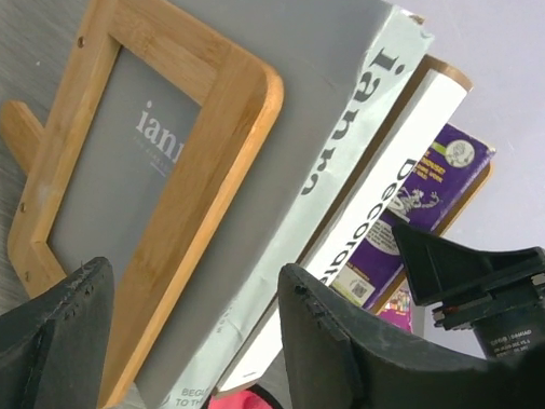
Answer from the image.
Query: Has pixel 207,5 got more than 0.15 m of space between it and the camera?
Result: Yes
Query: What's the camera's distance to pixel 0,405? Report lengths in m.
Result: 0.060 m
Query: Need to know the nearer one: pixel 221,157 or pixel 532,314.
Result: Pixel 221,157
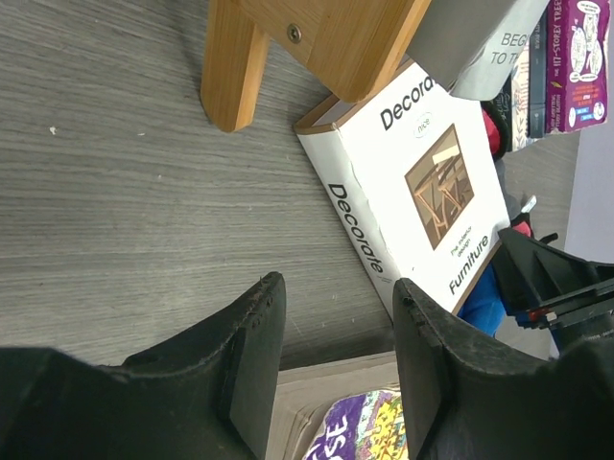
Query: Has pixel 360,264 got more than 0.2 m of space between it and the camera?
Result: Yes
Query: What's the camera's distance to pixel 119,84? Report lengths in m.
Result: 0.201 m
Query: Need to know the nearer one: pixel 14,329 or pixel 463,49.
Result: Pixel 463,49
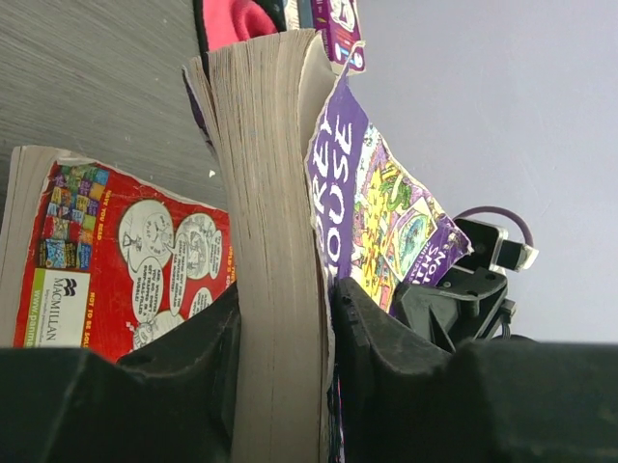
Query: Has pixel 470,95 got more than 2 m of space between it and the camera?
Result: No
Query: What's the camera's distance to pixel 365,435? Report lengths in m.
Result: 0.091 m
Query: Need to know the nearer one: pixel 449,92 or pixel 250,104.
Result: Pixel 250,104
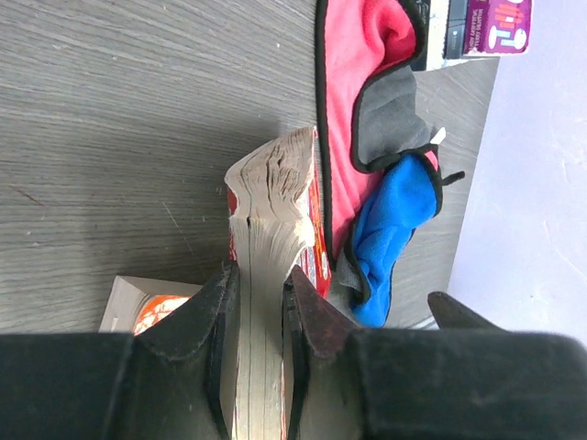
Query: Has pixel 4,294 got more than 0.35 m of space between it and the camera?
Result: No
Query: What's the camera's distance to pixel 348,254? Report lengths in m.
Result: 0.383 m
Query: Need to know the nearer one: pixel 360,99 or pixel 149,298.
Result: Pixel 149,298
